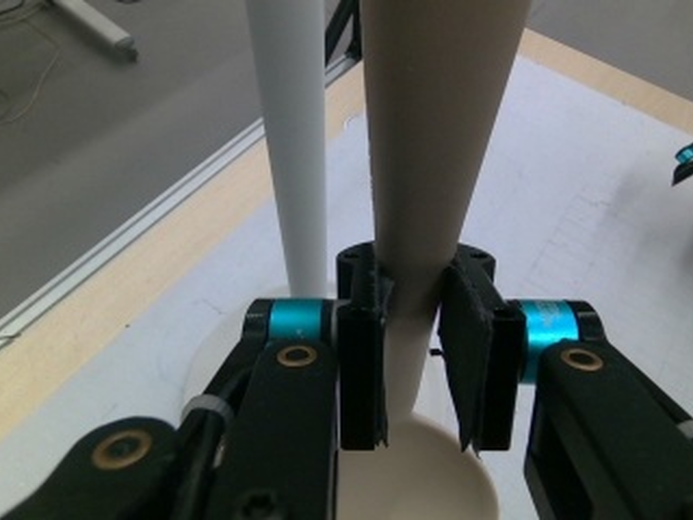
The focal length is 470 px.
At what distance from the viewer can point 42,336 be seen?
1.336 feet

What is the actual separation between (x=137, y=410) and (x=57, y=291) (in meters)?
0.943

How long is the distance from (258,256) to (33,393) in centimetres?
21.2

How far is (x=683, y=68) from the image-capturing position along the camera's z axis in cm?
162.2

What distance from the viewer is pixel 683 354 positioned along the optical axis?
1.401 feet

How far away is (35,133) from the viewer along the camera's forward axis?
1403mm

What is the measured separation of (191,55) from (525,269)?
5.096 feet

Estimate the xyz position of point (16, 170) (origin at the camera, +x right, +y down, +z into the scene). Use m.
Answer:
(-0.916, -0.250, 1.327)

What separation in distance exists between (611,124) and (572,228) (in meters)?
0.192

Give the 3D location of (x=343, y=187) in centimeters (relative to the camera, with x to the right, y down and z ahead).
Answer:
(-0.3, -7.9, 51.4)

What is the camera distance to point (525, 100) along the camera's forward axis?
0.606 m

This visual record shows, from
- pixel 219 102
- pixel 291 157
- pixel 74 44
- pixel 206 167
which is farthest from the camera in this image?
pixel 74 44

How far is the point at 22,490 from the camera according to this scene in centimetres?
34.1

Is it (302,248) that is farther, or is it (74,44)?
(74,44)

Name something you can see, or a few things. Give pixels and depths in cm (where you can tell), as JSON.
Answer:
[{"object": "ladle handle", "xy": [429, 161]}, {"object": "pole", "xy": [291, 141], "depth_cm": 13.7}]

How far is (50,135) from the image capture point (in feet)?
4.604

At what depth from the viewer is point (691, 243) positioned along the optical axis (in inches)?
19.76
